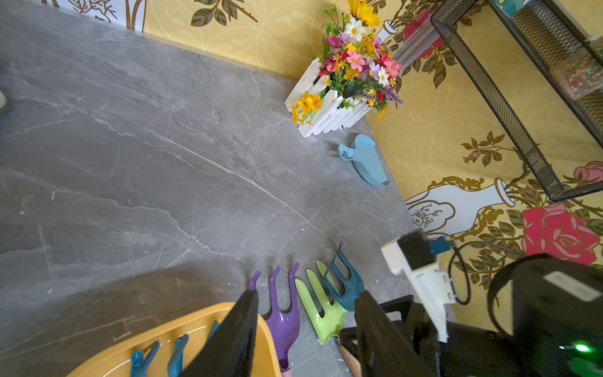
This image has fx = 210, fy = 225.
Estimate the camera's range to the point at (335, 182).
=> roughly 46.4 centimetres
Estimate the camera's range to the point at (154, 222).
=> roughly 24.6 centimetres
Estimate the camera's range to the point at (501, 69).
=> roughly 48.4 centimetres
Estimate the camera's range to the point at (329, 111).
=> roughly 40.3 centimetres
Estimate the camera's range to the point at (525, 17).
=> roughly 42.2 centimetres
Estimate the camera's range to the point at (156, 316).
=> roughly 21.5 centimetres
